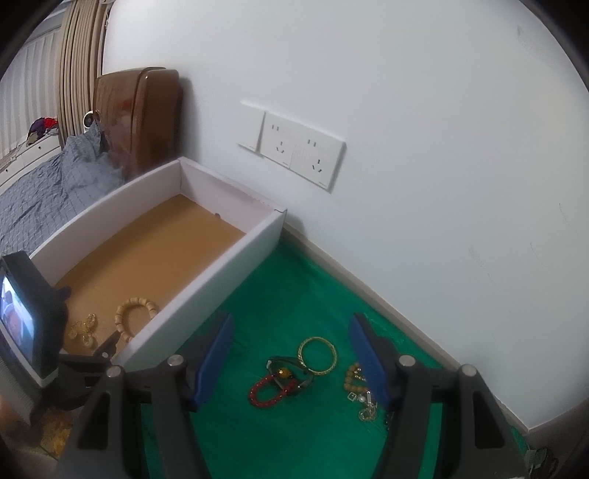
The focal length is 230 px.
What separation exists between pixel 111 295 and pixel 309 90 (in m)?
0.487

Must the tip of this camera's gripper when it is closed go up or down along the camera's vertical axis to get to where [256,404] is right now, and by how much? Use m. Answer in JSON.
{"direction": "down", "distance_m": 0.174}

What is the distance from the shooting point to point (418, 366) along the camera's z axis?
2.68 inches

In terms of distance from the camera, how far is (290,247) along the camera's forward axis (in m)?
0.462

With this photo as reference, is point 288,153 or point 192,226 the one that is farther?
point 192,226

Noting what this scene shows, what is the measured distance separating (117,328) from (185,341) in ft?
0.401

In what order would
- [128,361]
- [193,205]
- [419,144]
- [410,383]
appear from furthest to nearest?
1. [193,205]
2. [419,144]
3. [128,361]
4. [410,383]

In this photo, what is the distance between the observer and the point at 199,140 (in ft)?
1.742

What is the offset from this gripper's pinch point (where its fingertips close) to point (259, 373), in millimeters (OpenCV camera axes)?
(-47, 140, 173)

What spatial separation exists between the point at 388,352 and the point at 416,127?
11.08 inches

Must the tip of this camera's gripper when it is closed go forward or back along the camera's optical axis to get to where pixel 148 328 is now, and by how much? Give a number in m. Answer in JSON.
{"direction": "forward", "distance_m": 0.085}

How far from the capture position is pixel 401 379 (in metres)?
0.067

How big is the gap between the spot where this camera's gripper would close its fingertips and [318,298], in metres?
0.293

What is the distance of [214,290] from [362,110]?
0.337m

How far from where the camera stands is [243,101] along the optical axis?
37.9 cm

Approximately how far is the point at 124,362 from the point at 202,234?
319mm

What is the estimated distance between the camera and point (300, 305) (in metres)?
0.398

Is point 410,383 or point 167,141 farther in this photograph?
point 167,141

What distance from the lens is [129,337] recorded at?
271 millimetres

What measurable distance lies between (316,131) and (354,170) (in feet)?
0.284

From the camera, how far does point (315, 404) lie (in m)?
0.285

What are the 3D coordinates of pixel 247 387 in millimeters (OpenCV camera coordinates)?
(-62, 192, 284)

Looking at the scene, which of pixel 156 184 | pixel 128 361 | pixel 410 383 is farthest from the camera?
pixel 156 184

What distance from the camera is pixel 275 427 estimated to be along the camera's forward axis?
25.1cm

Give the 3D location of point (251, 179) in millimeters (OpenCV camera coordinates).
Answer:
(-84, -164, 470)

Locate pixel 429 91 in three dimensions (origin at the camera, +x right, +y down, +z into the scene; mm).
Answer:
(176, -206, 188)

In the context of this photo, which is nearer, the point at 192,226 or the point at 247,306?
the point at 247,306
